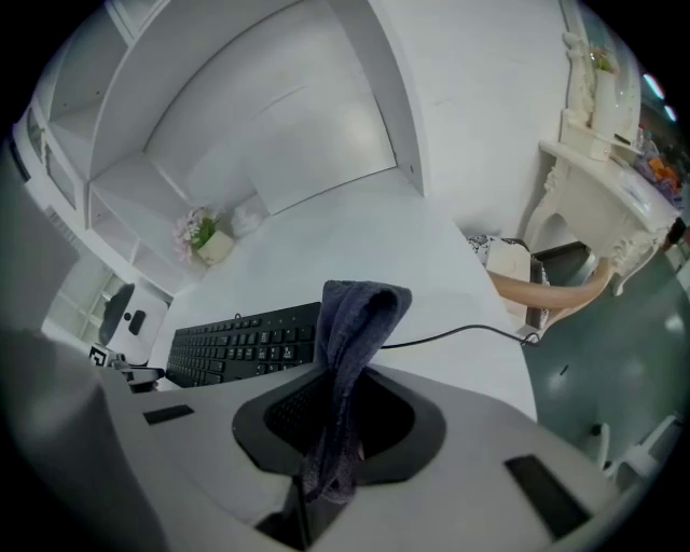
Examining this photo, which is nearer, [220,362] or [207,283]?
[220,362]

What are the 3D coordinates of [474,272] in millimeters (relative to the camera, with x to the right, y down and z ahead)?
(142, -10, 152)

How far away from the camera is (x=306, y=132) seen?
0.323 meters

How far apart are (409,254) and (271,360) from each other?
205mm

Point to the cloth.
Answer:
(354, 323)

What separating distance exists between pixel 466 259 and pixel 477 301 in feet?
0.181

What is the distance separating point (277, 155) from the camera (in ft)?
1.195

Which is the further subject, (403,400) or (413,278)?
(413,278)

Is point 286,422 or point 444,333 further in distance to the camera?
point 444,333

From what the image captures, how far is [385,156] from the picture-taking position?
13.93 inches

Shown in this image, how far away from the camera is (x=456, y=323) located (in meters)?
0.132

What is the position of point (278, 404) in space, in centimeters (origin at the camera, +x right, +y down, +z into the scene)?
(-2.7, 5.1, 5.5)

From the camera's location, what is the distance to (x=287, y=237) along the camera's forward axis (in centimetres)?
35.0

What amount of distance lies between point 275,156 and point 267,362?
492mm

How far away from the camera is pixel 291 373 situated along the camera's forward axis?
83mm

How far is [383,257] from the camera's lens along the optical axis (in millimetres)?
212

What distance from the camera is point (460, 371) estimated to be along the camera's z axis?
0.109m

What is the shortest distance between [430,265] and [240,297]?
12.91 inches
